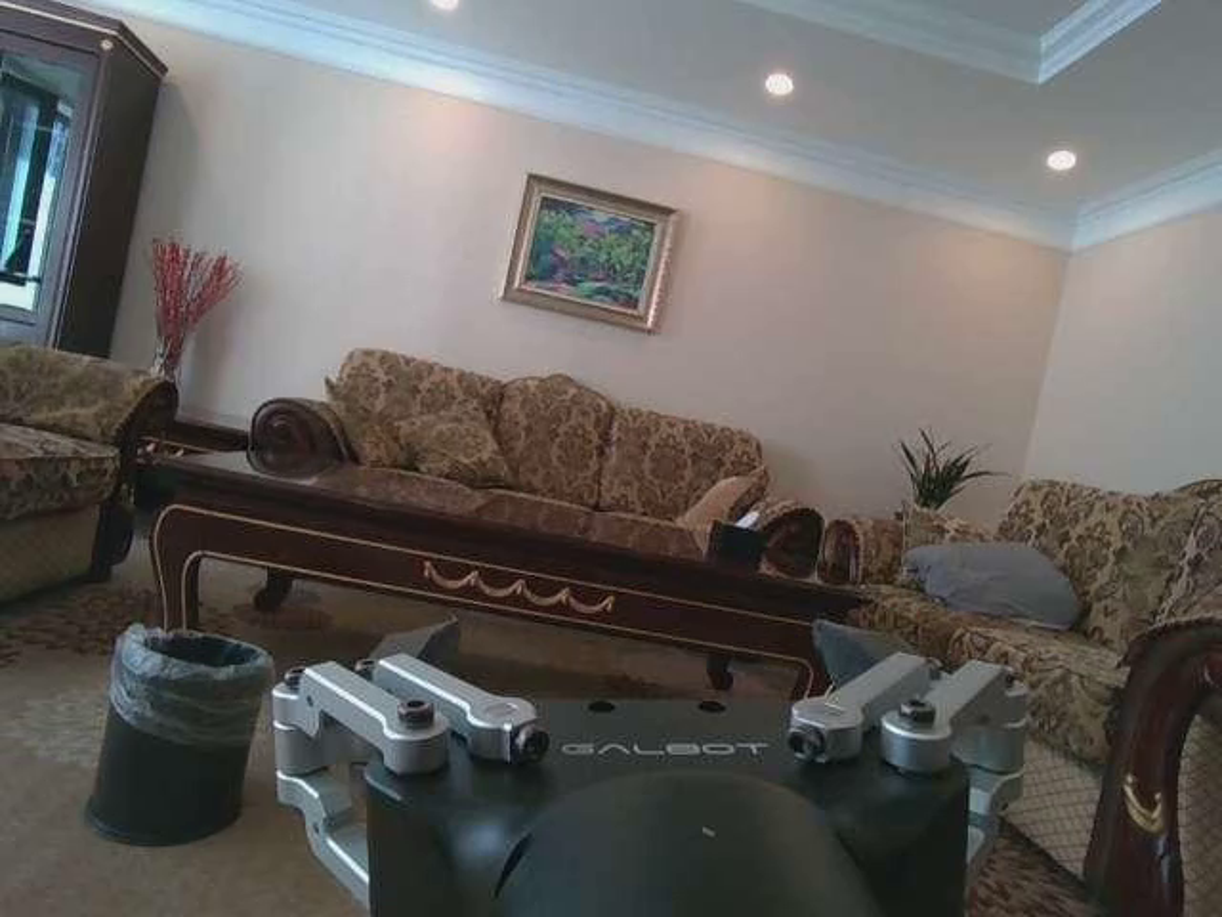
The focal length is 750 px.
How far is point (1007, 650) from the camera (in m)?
1.818
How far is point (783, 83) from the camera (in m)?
3.388
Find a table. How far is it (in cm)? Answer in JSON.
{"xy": [478, 554], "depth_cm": 174.9}
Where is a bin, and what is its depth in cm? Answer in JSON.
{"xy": [176, 732], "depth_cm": 112.2}
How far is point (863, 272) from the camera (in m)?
3.965
